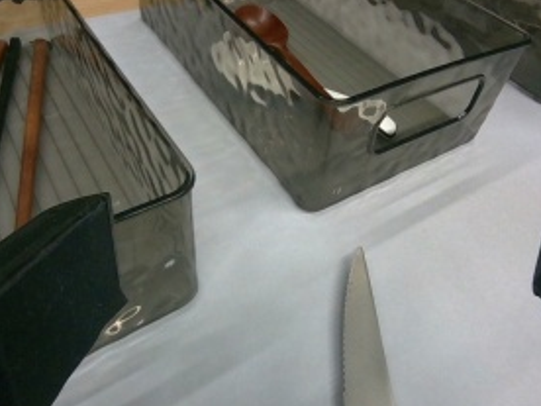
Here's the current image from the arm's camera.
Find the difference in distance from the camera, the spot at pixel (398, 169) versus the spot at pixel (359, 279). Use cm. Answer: around 5.3 cm
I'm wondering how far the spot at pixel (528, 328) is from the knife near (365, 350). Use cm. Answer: around 8.6 cm
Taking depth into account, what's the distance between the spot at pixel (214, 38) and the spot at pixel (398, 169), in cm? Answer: around 13.7 cm
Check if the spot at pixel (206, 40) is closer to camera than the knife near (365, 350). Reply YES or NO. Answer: NO
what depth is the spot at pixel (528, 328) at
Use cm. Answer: around 20.2 cm
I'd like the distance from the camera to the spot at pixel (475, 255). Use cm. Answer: around 22.9 cm
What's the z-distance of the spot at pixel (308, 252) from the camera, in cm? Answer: around 22.2 cm
